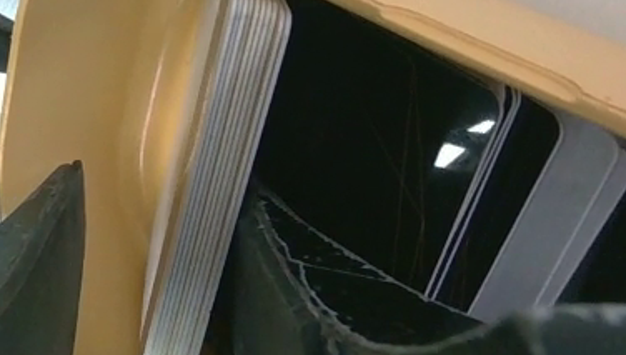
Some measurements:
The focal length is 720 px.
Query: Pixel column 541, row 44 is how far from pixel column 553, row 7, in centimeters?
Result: 2.6 cm
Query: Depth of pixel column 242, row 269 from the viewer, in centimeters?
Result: 11.4 cm
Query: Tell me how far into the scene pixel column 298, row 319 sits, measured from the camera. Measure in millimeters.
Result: 75 mm
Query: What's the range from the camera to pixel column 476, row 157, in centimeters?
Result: 12.6 cm
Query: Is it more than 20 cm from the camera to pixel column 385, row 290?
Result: No
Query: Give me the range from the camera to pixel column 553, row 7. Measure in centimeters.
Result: 12.5 cm
